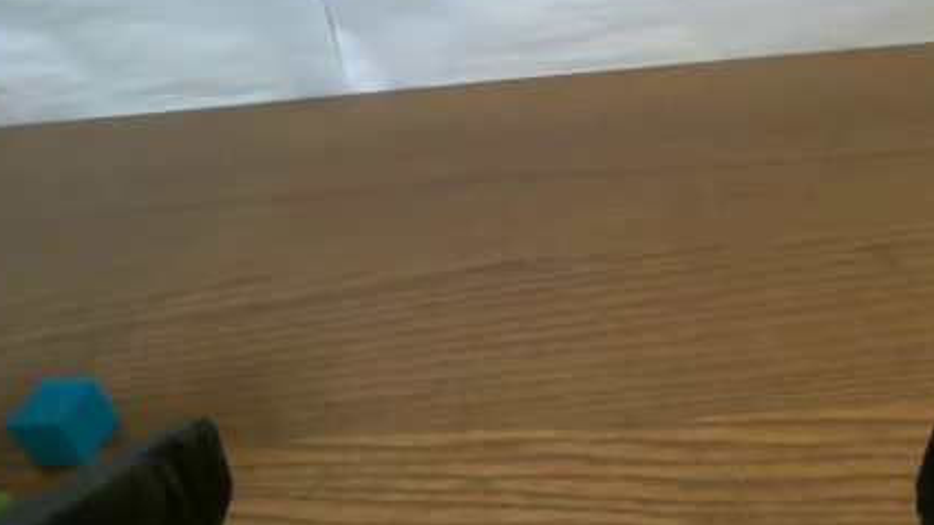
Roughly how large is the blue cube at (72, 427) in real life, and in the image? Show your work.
Physical span ≈ 3.7 cm
Opposite edges: (31, 396), (97, 447)
Span in the image = √((97 − 31)² + (447 − 396)²) = 83 px
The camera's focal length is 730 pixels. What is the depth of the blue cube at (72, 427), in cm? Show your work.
Distance = focal length × physical span / span in the image = 730 × 3.7 / 83 = 32.5 cm
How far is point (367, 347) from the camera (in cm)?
36.4
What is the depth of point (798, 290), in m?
0.365
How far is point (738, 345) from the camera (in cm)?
33.7
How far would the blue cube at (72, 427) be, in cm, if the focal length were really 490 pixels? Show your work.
Distance = focal length × physical span / span in the image = 490 × 3.7 / 83 = 21.8 cm
